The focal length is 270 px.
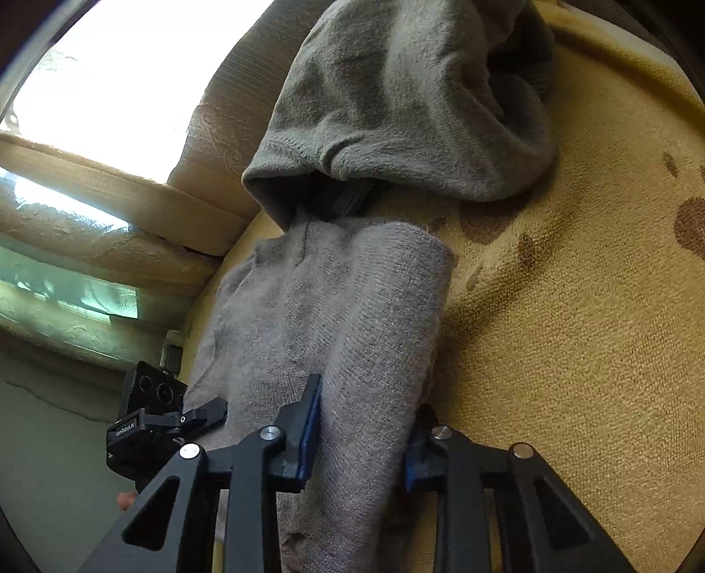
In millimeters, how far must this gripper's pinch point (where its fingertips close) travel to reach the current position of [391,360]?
49

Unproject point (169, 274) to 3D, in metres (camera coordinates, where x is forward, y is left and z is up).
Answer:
(0.398, 0.332, 0.064)

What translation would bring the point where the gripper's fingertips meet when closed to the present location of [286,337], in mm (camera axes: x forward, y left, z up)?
(9, 37, 22)

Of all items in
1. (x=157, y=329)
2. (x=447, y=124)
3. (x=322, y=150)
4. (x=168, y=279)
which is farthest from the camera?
(x=157, y=329)

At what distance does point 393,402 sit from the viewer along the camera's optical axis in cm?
8.2

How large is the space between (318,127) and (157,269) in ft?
1.274

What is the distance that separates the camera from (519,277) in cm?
9.6

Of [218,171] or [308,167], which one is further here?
[218,171]

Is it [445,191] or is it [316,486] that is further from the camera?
[445,191]

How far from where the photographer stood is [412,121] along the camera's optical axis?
4.45 inches

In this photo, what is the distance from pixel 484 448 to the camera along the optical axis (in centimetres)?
7.2

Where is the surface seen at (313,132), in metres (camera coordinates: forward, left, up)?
(0.150, 0.028, 0.118)

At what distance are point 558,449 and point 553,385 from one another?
24 mm

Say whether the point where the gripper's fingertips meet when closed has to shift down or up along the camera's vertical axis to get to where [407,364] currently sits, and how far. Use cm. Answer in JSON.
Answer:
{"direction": "up", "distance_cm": 1.9}

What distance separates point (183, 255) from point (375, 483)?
0.469 meters

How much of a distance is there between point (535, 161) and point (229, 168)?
1.103ft

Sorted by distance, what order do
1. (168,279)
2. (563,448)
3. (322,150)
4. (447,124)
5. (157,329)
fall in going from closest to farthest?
(563,448)
(447,124)
(322,150)
(168,279)
(157,329)

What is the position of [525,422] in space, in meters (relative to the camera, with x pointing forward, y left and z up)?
(0.079, -0.062, -0.041)

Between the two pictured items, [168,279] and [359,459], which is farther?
[168,279]

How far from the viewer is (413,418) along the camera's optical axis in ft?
0.270

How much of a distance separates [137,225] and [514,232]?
1.515ft

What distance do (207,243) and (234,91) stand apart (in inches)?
10.10

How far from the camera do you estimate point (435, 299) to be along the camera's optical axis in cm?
9.2

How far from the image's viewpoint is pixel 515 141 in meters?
0.075

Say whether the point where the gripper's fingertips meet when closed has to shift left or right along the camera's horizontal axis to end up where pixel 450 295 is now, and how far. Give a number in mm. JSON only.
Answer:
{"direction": "right", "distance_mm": 42}

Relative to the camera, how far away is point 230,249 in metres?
0.427

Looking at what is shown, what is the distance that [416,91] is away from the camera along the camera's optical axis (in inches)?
3.67
